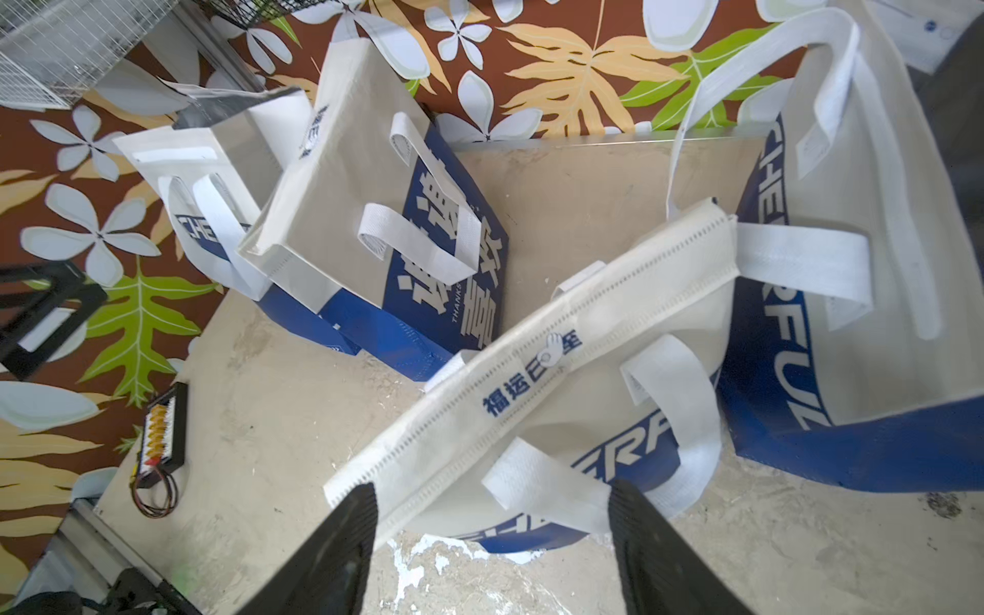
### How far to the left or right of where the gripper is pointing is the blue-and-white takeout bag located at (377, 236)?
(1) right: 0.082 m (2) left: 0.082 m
2

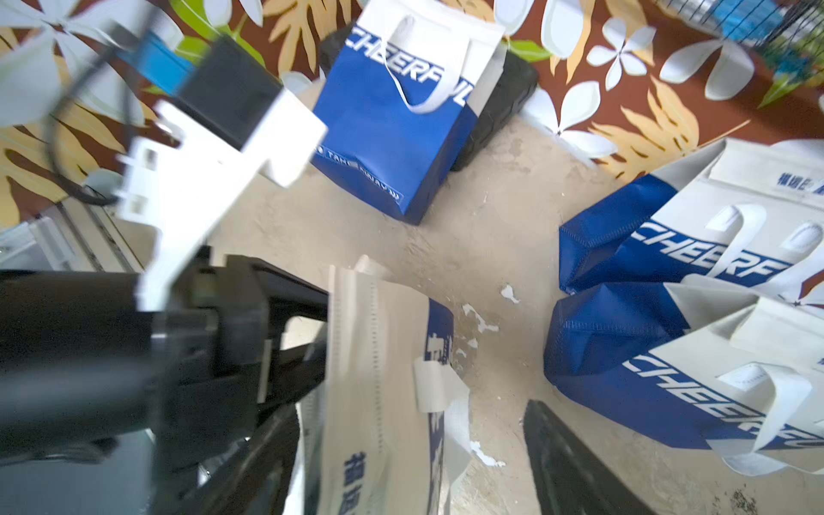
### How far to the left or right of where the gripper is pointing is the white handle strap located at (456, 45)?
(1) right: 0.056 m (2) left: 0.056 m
1

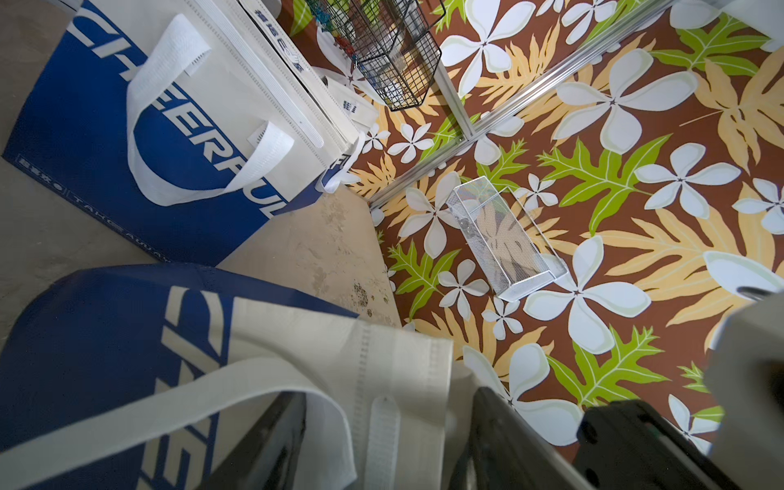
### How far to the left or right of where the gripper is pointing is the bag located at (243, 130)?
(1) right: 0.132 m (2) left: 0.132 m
2

